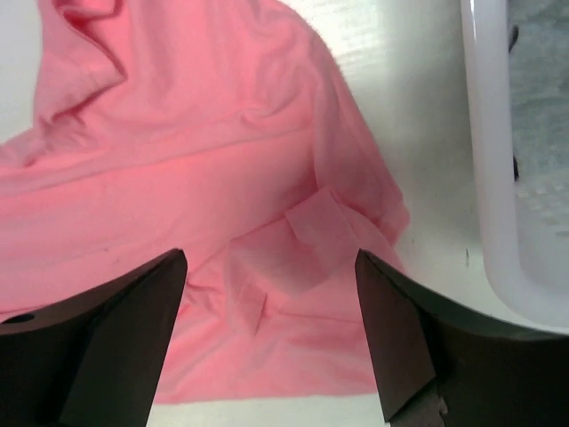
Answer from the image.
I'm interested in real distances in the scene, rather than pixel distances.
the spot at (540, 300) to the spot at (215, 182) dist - 20 centimeters
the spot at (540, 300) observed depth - 15 centimeters
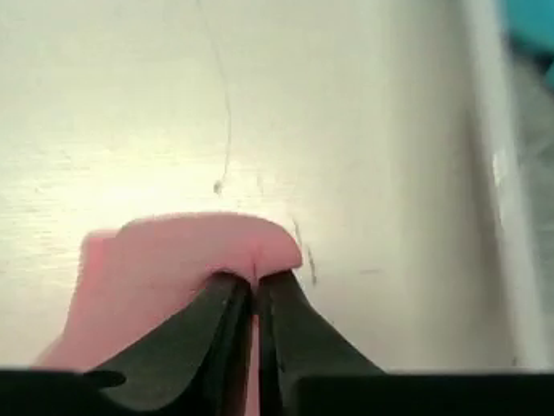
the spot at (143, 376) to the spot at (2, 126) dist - 31 centimeters
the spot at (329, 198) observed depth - 36 centimeters
